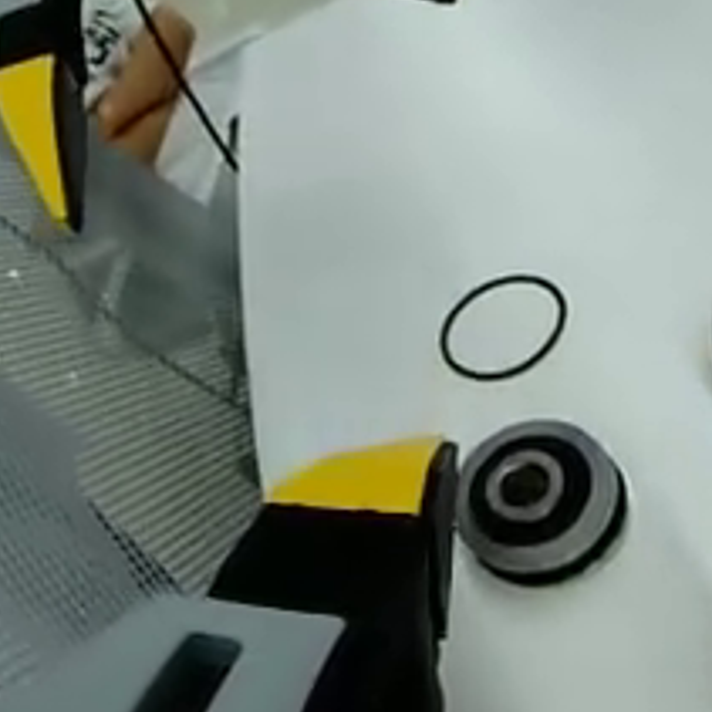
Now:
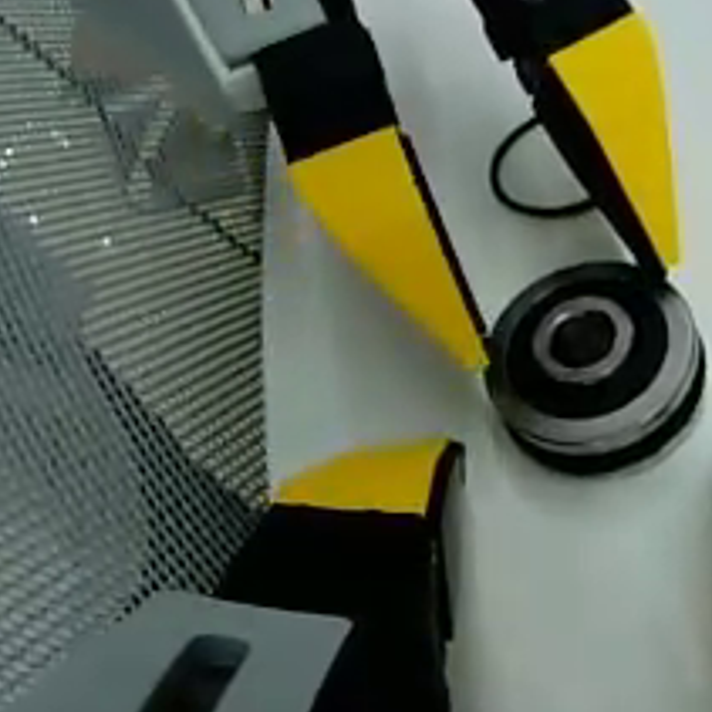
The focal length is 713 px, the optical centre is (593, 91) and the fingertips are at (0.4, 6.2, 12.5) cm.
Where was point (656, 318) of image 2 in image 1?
[581, 464]
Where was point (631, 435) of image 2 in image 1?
[571, 554]
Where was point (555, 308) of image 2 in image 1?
[501, 462]
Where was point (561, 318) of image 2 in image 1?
[506, 471]
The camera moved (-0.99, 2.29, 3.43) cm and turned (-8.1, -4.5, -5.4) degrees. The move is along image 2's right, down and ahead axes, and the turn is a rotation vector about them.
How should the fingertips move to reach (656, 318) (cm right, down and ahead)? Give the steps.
Same point in image 1: (581, 464)
Lens distortion: too large to triangulate
Estimated depth ~ 13.1 cm
Right of the camera = (x - centre x) * depth / focal length = (656 - 593) * 13.1 / 713 = 1.2 cm
Down from the camera = (y - centre y) * depth / focal length = (318 - 91) * 13.1 / 713 = 4.2 cm
Offset = (right, down, depth) - fingertips = (1.2, 4.2, 13.1) - (0.4, 6.2, 12.5) = (0.8, -2.0, 0.6) cm
Between the fingers? no
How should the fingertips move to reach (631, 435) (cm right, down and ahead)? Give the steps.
Same point in image 1: (571, 554)
Lens distortion: too large to triangulate
Estimated depth ~ 11.6 cm
Right of the camera ~ 0.7 cm
Down from the camera ~ 6.1 cm
Offset = (right, down, depth) - fingertips = (0.7, 6.1, 11.6) - (0.4, 6.2, 12.5) = (0.3, -0.1, -0.9) cm
Between the fingers? yes
